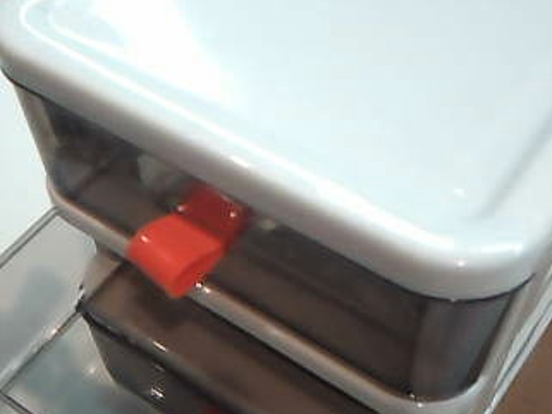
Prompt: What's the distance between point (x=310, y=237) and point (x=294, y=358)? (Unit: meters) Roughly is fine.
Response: Around 0.04 meters.

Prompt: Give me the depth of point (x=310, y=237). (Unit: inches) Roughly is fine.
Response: About 6 inches from the camera.

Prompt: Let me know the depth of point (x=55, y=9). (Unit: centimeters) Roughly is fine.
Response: Close to 18 centimeters.

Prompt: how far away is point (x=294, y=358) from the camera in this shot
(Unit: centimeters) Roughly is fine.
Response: About 18 centimeters.

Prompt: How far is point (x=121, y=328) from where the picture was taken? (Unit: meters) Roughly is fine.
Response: 0.24 meters from the camera.

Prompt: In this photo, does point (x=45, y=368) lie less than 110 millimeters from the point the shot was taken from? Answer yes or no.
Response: no

